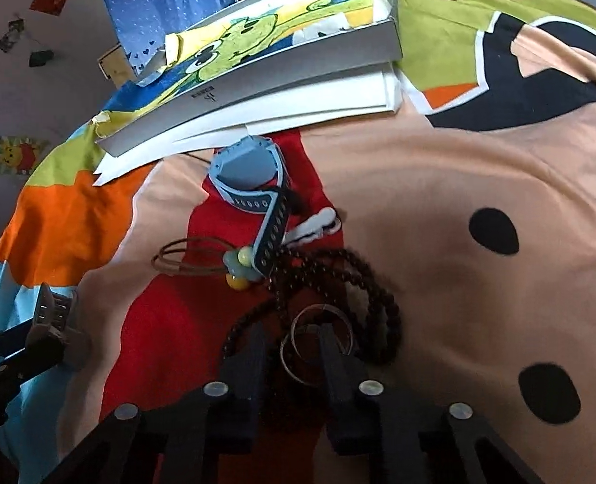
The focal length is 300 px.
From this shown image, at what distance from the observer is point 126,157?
29.7 centimetres

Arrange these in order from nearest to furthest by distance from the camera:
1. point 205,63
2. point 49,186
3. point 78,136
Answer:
point 205,63
point 49,186
point 78,136

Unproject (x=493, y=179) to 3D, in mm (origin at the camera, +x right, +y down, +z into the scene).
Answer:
(108, -36, 135)

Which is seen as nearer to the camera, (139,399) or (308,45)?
(139,399)

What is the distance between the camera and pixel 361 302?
0.444 ft

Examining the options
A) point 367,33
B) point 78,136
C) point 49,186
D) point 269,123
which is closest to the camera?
point 367,33

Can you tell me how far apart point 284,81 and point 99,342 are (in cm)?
22.9

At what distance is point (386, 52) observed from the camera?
0.176m

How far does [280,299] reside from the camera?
147 millimetres

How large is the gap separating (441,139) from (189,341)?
0.617 feet

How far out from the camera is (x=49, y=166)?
0.436 metres

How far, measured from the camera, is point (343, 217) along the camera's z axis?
6.97 inches

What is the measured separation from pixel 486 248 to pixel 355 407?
8.9 centimetres

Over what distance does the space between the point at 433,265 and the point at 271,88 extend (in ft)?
0.614

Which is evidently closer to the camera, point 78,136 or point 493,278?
point 493,278

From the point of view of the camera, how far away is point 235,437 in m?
0.061

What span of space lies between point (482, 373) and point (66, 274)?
0.289m

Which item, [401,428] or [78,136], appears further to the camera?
[78,136]

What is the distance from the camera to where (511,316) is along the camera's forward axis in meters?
0.090

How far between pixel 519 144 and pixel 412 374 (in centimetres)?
15.3

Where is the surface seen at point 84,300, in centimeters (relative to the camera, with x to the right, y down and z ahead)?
(-15.8, 4.1, 17.3)

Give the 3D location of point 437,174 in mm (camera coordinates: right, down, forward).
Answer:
(80, -39, 153)

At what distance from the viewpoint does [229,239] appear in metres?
0.196
